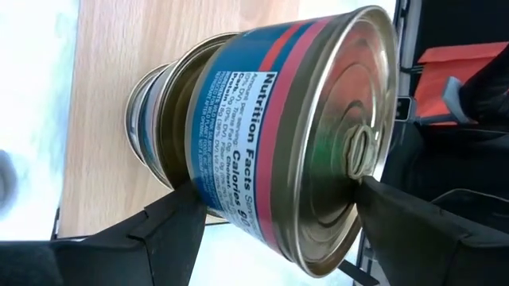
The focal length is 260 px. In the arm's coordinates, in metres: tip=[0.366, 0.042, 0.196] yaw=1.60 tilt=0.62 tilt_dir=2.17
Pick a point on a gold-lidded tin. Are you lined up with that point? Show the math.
Gold-lidded tin: at (290, 120)
Spot straight below the gripper: (280, 190)
Offset right in the picture ≈ -0.022 m, ignoring height (the point only appears right of the landing spot because of the viewpoint)
Offset up in the picture ≈ 0.028 m
Picture right, in the arm's axes = (cos(yaw), sin(yaw)) = (cos(1.60), sin(1.60)) = (-0.029, 1.000)
Picture up, in the arm's axes = (-sin(yaw), cos(yaw)) = (-1.000, -0.029)
Move = offset right · picture right + offset up · picture up = -0.022 · (-0.029, 1.000) + 0.028 · (-1.000, -0.029) = (-0.027, -0.023) m
Goal = tip + move = (0.366, 0.042) + (-0.027, -0.023) = (0.339, 0.019) m
Distance to move = √((-0.027)² + (-0.023)²) = 0.035 m
Lined up (within 0.02 m)? 0.035 ≥ 0.02, so no
